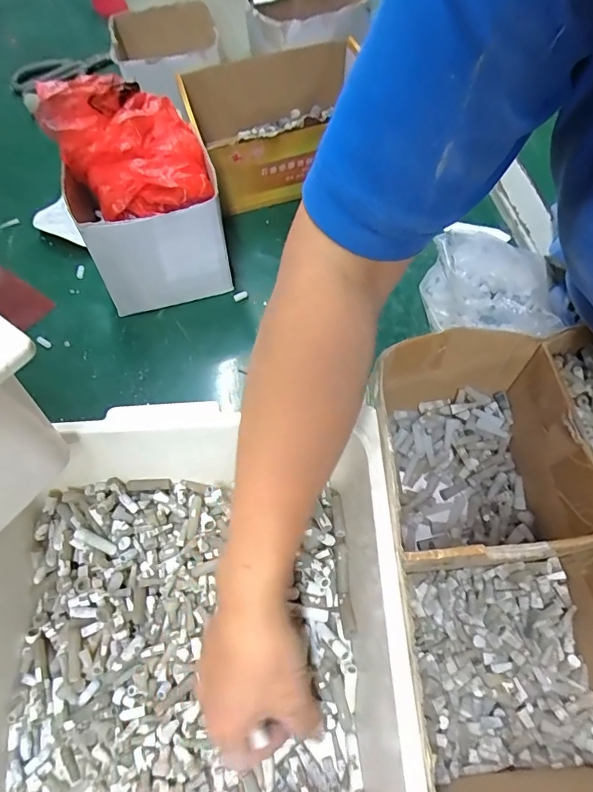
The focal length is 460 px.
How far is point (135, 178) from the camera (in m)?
0.399
